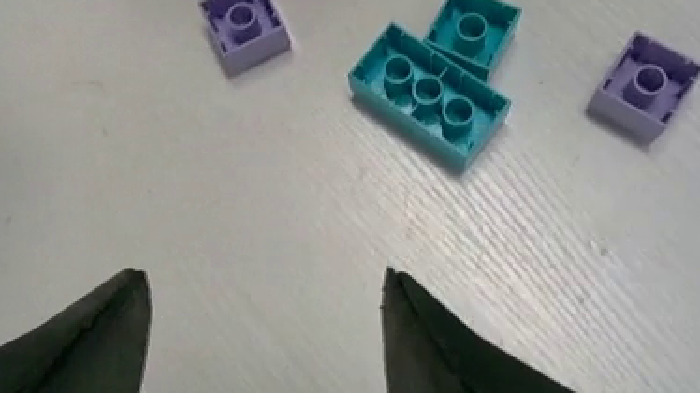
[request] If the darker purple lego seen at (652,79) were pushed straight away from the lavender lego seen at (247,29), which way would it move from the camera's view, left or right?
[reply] right
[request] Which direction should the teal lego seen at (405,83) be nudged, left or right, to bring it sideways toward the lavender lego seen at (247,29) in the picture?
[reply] left
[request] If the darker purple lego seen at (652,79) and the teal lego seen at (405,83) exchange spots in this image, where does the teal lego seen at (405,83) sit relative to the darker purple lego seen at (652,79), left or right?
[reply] right
